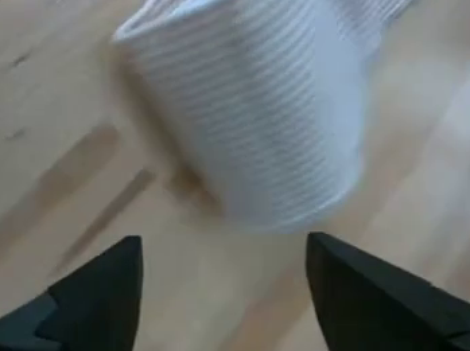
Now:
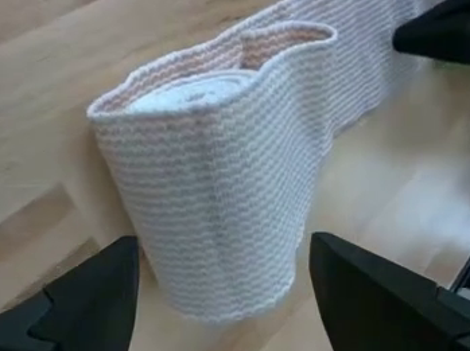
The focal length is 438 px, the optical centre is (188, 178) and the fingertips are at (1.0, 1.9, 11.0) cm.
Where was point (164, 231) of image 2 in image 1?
[213, 141]
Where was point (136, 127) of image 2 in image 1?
[167, 35]
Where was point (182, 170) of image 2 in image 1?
[219, 71]
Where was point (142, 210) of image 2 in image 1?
[187, 124]
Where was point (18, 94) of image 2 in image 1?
[45, 33]
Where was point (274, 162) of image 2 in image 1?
[316, 49]
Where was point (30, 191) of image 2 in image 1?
[77, 128]
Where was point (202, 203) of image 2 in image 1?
[245, 104]
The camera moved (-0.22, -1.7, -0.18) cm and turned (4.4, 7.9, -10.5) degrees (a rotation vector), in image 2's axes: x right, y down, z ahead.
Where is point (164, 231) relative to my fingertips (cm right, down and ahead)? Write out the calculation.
In image 1: (213, 141)
Lens distortion: small
Without the rotation = (213, 141) rotated by (-4.4, -7.9, 10.5) degrees = (156, 174)
Disparity in y = 174 − 231 = -57 px
Pixels from centre = 174 − 178 = -4 px
Depth = (focal length × move down − pixels from centre × move ahead) ÷ disparity = (438 × (-1.7) − (-4) × (-0.18)) ÷ (-57) = (-744.6 − 0.72) ÷ (-57) = -745.32 ÷ (-57) = 13.1 cm
Right of the camera = (x − centre x) × depth ÷ focal length = (164 − 188) × 13.1 ÷ 438 = -0.7 cm
Down from the camera = (y − centre y) × depth ÷ focal length = (231 − 178) × 13.1 ÷ 438 = 1.6 cm
Offset = (right, down, depth) − fingertips = (-0.7, 1.6, 13.1) − (1.0, 1.9, 11.0) = (-1.7, -0.3, 2.1) cm
Is that point where the fingertips would close? no
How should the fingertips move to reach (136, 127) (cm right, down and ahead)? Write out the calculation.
In image 1: (167, 35)
Lens distortion: small
Without the rotation = (167, 35) rotated by (-4.4, -7.9, 10.5) degrees = (130, 63)
Disparity in y = 63 − 127 = -64 px
Pixels from centre = 63 − 178 = -115 px
Depth = (focal length × move down − pixels from centre × move ahead) ÷ disparity = (438 × (-1.7) − (-115) × (-0.18)) ÷ (-64) = (-744.6 − 20.7) ÷ (-64) = -765.3 ÷ (-64) = 12.0 cm
Right of the camera = (x − centre x) × depth ÷ focal length = (136 − 188) × 12.0 ÷ 438 = -1.4 cm
Down from the camera = (y − centre y) × depth ÷ focal length = (127 − 178) × 12.0 ÷ 438 = -1.4 cm
Offset = (right, down, depth) − fingertips = (-1.4, -1.4, 12.0) − (1.0, 1.9, 11.0) = (-2.4, -3.3, 1.0) cm
Is that point where the fingertips would close? no
